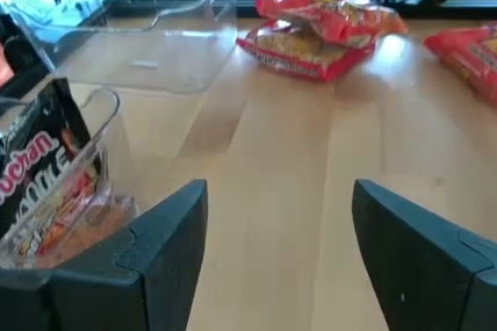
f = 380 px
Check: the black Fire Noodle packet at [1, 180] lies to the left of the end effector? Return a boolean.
True
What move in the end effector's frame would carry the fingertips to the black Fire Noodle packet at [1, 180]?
Left 5.9in; down 1.8in; forward 3.7in
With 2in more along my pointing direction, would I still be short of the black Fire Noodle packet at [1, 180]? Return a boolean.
True
